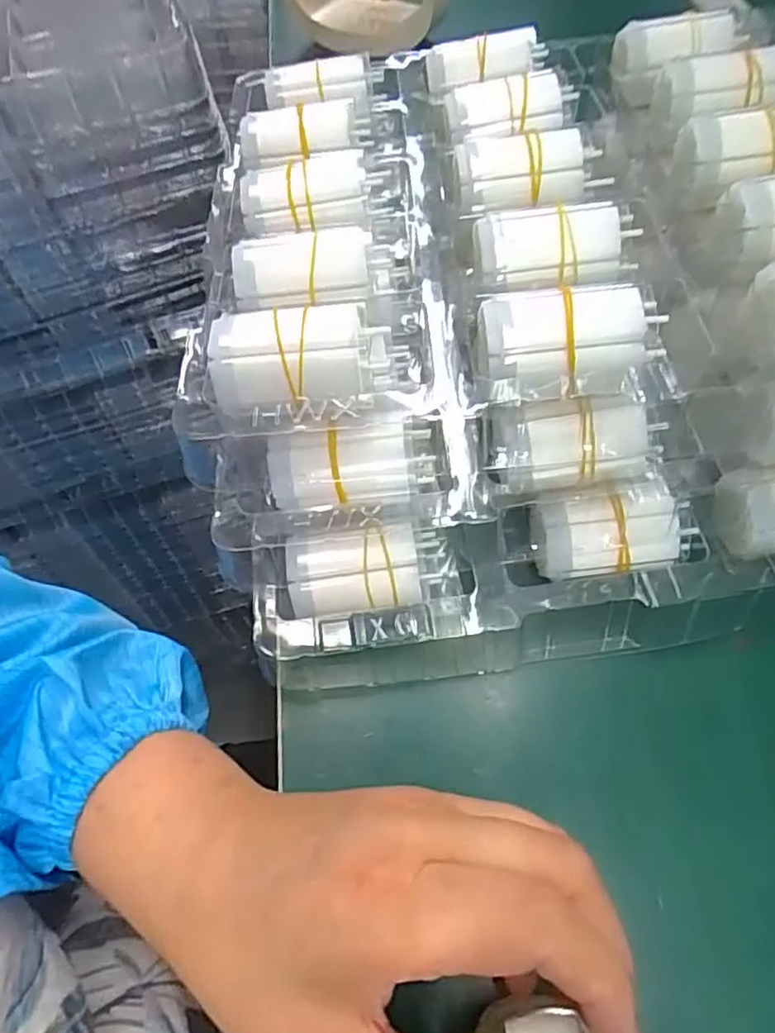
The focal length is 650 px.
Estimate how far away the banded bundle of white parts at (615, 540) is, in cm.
27.2
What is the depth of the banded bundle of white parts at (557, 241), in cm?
25.7
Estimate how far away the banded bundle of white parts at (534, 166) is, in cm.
29.0
